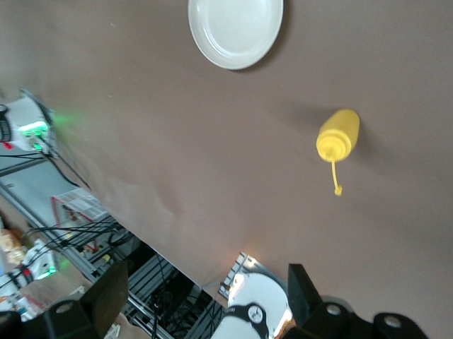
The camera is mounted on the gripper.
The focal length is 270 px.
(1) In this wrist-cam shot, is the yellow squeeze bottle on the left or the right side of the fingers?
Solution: right
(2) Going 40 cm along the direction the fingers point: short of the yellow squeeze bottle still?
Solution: No
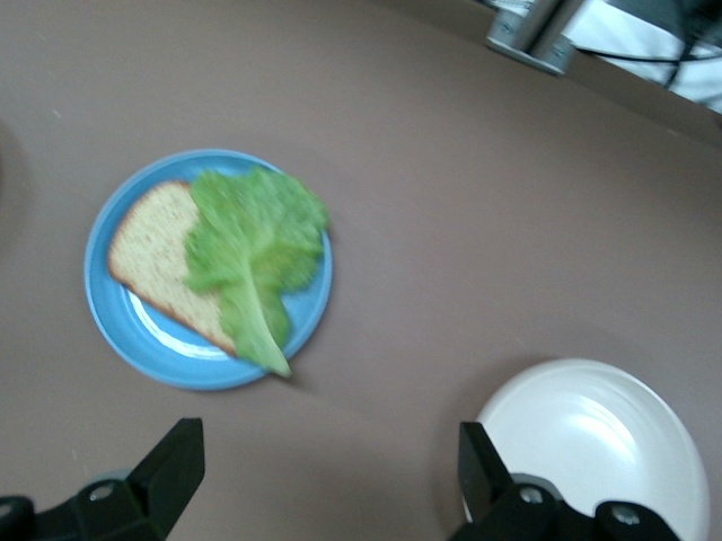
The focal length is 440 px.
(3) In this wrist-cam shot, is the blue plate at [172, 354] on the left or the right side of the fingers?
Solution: left
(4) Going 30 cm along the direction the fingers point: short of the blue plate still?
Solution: No
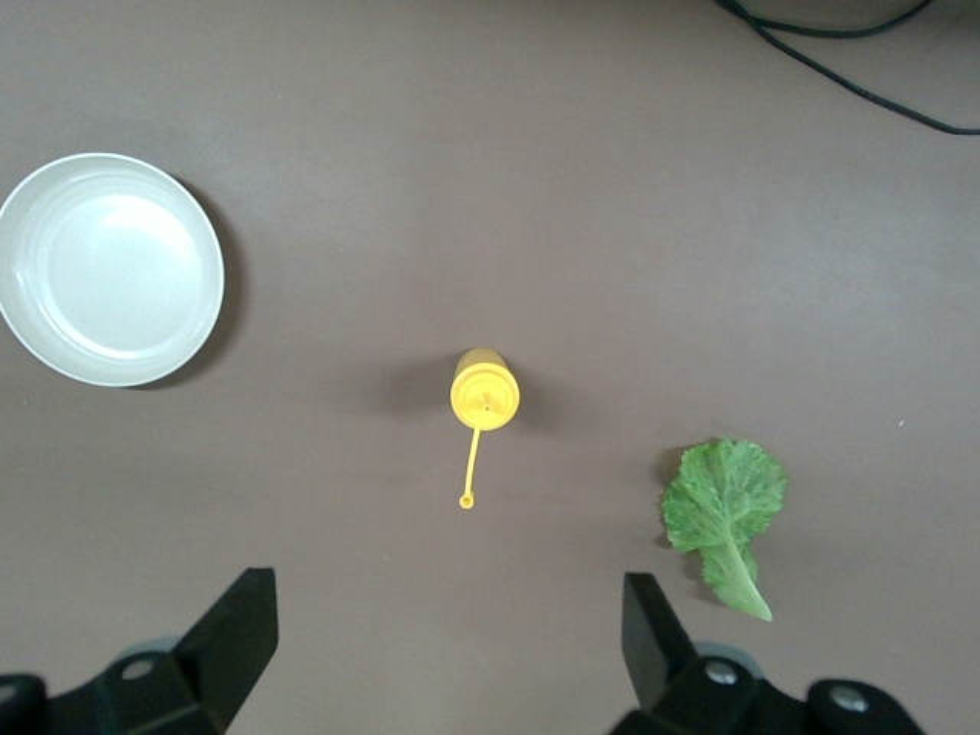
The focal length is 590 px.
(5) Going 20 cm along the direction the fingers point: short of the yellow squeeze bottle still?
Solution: Yes
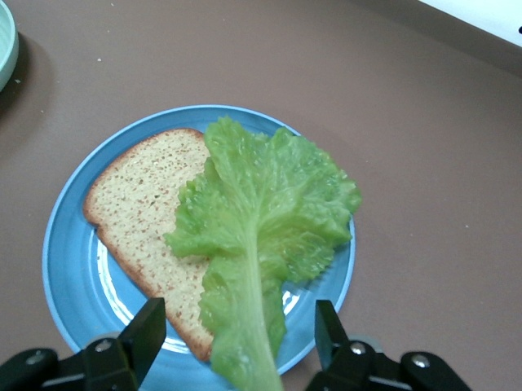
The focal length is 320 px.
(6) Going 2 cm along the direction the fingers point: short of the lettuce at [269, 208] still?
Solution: Yes
